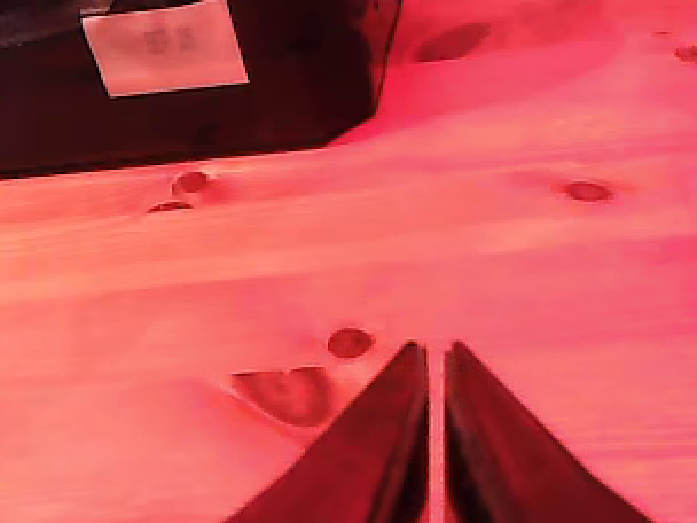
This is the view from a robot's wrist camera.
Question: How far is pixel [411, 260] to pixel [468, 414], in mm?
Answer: ~259 millimeters

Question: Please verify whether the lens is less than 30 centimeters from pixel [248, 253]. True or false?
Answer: false

